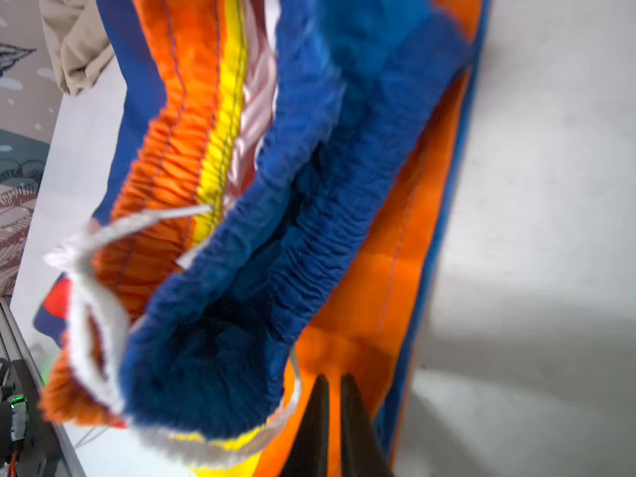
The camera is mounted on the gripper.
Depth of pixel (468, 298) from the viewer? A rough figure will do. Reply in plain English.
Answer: About 9 cm from the camera.
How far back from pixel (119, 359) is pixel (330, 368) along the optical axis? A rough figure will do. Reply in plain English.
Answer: I'd say 4 cm.
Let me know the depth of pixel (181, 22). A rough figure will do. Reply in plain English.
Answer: It's roughly 8 cm from the lens.
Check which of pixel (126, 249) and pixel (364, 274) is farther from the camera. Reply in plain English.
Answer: pixel (364, 274)
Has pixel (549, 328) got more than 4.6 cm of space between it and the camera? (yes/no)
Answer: Yes
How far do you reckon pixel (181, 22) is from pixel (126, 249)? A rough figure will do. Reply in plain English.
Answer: approx 6 cm
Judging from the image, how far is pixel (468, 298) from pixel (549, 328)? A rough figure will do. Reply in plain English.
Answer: They're about 2 cm apart.
